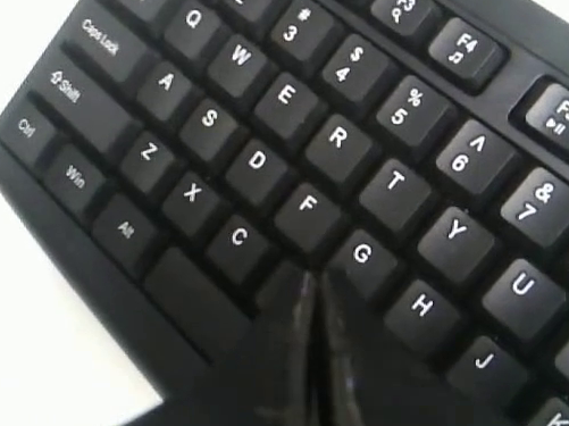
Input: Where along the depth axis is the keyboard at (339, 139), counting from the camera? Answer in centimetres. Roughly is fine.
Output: Approx. 15 centimetres.
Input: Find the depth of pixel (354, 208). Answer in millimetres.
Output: Approx. 146 millimetres.
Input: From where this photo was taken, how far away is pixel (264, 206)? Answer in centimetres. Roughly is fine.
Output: Approx. 15 centimetres.
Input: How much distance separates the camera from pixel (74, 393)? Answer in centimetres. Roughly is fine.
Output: Approx. 19 centimetres.
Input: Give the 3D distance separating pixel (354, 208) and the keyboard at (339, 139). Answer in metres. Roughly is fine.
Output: Approx. 0.02 metres.
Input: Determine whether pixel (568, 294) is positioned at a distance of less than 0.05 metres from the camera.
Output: No.
